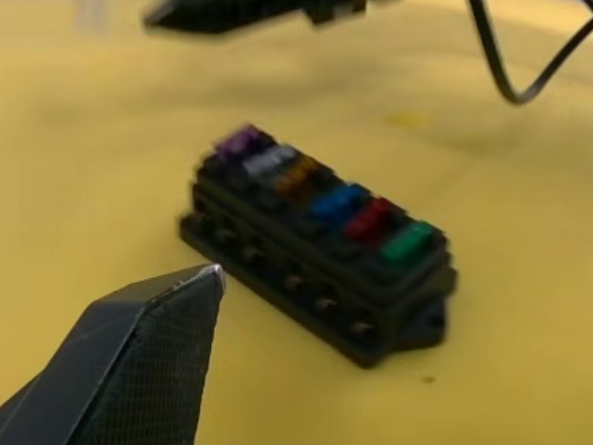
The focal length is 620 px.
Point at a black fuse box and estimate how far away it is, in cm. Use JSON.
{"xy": [324, 248], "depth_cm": 19.4}
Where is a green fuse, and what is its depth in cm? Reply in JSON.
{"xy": [409, 243], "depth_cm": 19.5}
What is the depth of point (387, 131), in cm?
30.3
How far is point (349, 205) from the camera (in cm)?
20.8
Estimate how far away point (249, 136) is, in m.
0.23
